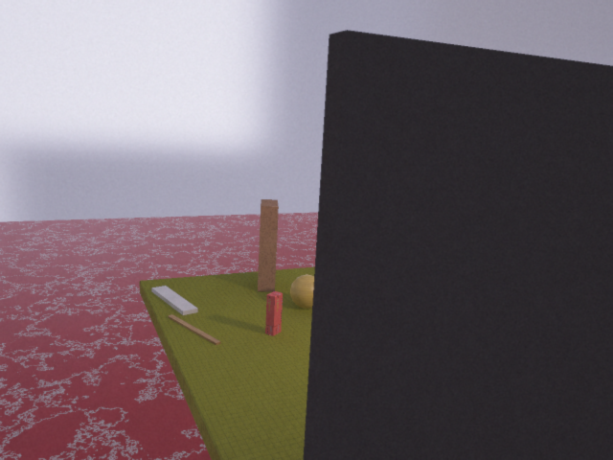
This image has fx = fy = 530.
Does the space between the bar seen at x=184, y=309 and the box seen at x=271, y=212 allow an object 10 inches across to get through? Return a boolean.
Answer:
False
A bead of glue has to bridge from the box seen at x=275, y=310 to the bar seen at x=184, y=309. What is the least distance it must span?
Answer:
6 inches.
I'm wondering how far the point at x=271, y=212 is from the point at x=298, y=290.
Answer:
7 inches.
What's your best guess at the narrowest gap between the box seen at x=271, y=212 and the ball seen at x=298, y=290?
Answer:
3 inches.
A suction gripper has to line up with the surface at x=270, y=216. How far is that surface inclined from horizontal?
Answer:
90 degrees.
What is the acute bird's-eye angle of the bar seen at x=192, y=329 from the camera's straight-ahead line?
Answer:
46 degrees.
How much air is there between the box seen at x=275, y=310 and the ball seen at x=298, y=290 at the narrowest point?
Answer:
4 inches.
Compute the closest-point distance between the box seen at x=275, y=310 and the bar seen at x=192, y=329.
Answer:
3 inches.
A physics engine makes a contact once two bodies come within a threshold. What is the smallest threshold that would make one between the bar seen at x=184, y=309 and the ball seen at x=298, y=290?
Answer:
7 inches.
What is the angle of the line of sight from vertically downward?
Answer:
78 degrees.
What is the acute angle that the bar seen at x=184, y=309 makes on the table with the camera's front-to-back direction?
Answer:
38 degrees.
